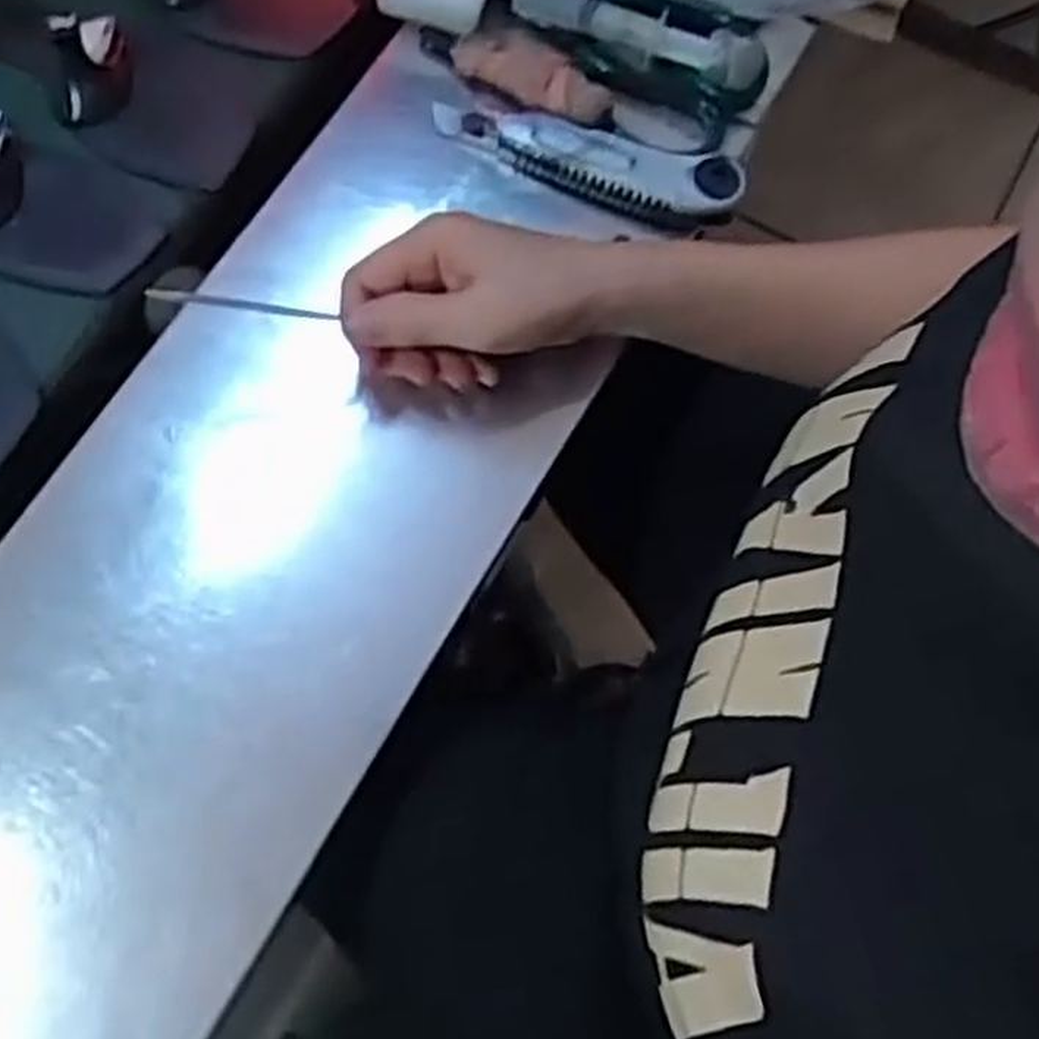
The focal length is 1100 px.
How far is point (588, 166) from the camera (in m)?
0.554
